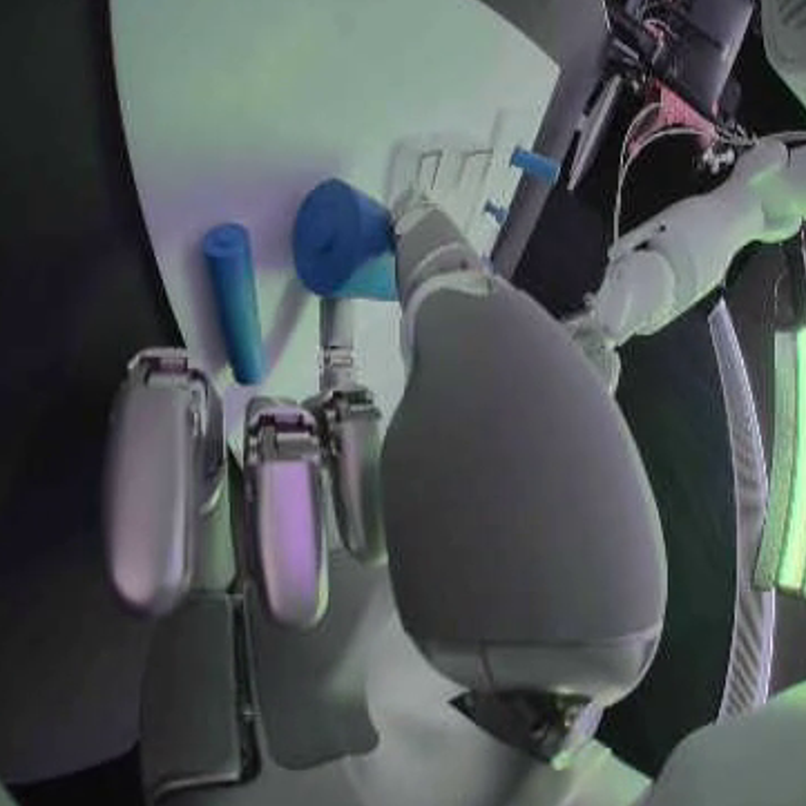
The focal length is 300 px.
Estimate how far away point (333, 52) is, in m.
0.076
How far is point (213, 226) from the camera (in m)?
0.079
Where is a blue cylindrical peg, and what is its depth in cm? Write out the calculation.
Location: (235, 300)
Endpoints: (222, 224), (249, 385)
Apparent size = sqrt((249 - 222)^2 + (385 - 224)^2) = 163 px
Actual size ≈ 4.8 cm
Distance from the camera = focal length * actual size / apparent size = 300 * 4.8 / 163 = 8.8 cm
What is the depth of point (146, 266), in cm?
6.8
